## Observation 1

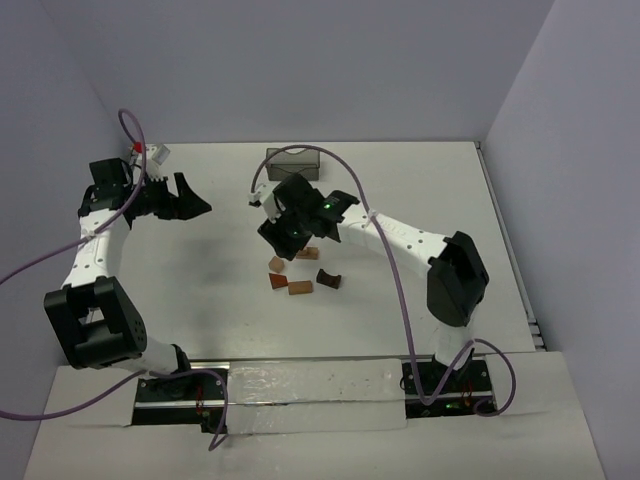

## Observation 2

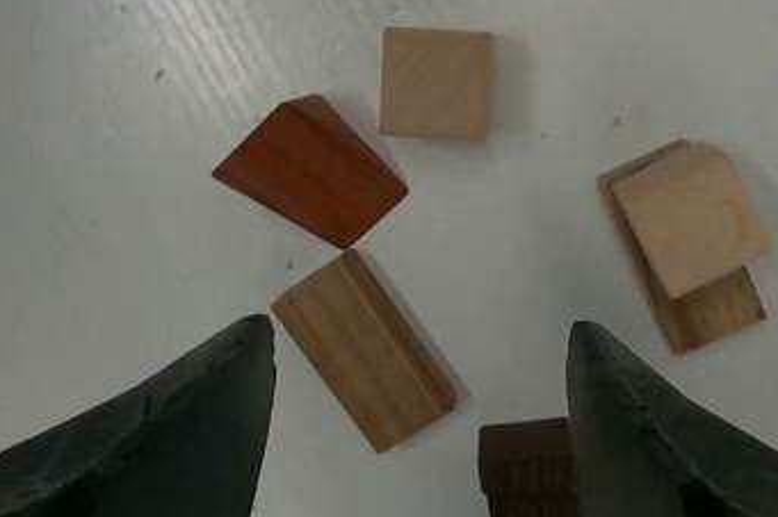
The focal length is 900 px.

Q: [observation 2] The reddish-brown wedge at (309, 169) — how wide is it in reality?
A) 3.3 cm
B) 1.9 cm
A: A
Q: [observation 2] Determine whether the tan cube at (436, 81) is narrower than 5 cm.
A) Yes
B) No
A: A
